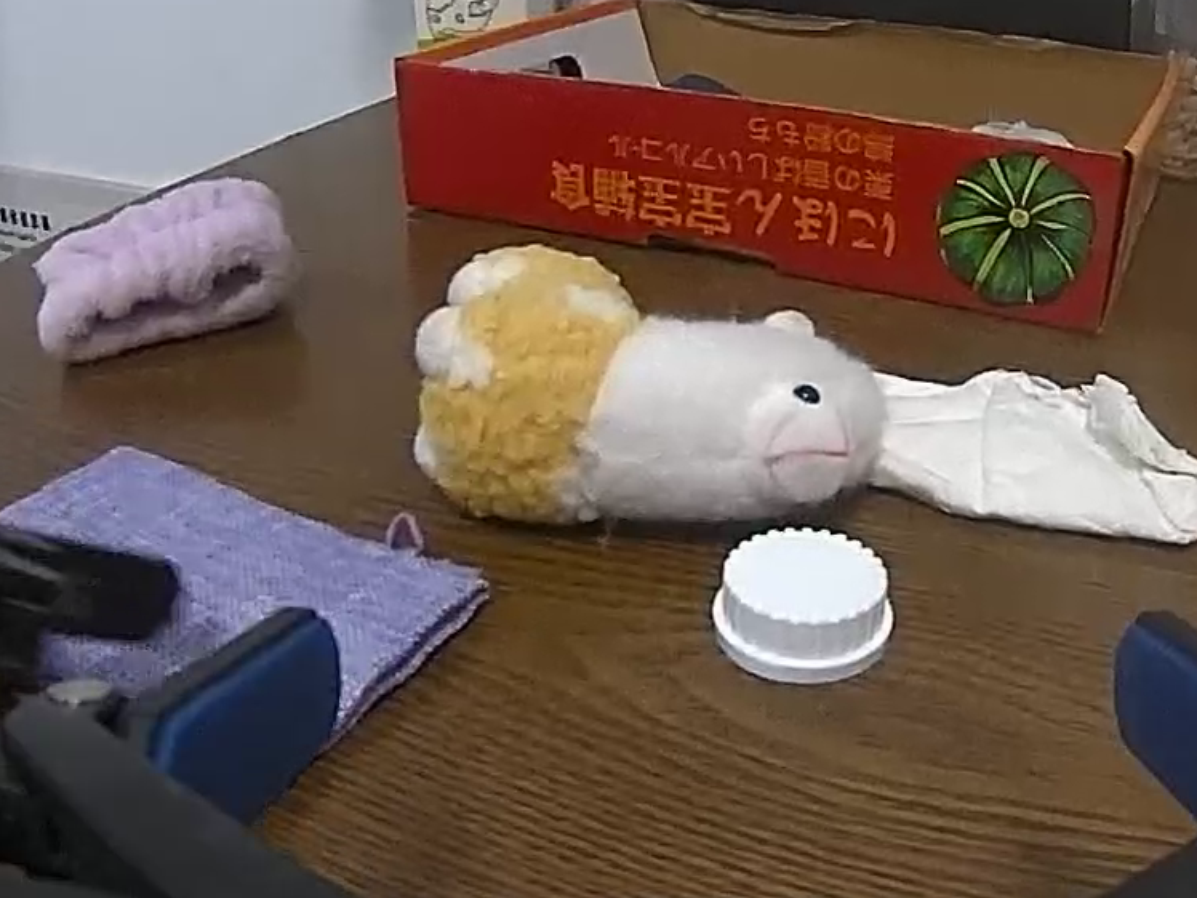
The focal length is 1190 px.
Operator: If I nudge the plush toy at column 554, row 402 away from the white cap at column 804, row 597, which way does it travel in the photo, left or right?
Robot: left
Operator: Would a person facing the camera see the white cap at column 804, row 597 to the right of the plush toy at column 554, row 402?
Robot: no
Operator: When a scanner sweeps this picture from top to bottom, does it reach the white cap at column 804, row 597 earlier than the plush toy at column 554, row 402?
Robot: no
